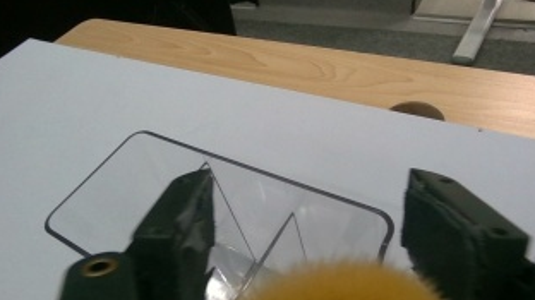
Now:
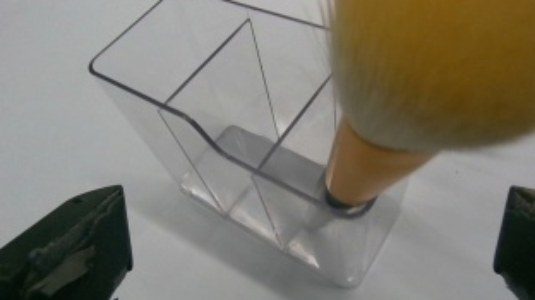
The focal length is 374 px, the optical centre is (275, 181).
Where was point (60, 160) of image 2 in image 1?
[33, 283]
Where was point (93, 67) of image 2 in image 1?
[49, 225]
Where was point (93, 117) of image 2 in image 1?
hidden
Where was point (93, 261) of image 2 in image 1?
on the gripper
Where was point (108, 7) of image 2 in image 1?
[90, 115]
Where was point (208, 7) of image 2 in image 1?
[168, 149]
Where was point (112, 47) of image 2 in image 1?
[71, 199]
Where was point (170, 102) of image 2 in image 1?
hidden
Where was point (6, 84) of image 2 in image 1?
out of view
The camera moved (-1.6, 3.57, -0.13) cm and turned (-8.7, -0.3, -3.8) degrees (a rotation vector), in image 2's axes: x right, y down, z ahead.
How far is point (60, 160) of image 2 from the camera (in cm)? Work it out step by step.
Match in image 1: (33, 283)
Lens distortion: small
With the camera's turn undone = (33, 283) rotated by (8.7, 0.3, 3.8) degrees = (38, 208)
Parallax in y = 208 - 160 = 48 px
Pixels from centre = 208 - 181 = 27 px
Depth = (focal length · move down - pixels from centre · move ahead) / parallax = (374 · 3.57 - 27 · (-0.13)) / 48 = (1335.18 - (-3.51)) / 48 = 1338.69 / 48 = 27.9 cm
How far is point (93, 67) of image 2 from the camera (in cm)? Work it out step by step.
Match in image 1: (49, 225)
Lens distortion: small
With the camera's turn undone = (49, 225) rotated by (8.7, 0.3, 3.8) degrees = (52, 153)
Parallax in y = 153 - 67 = 86 px
Pixels from centre = 153 - 181 = -28 px
Depth = (focal length · move down - pixels from centre · move ahead) / parallax = (374 · 3.57 - (-28) · (-0.13)) / 86 = (1335.18 - 3.64) / 86 = 1331.54 / 86 = 15.5 cm
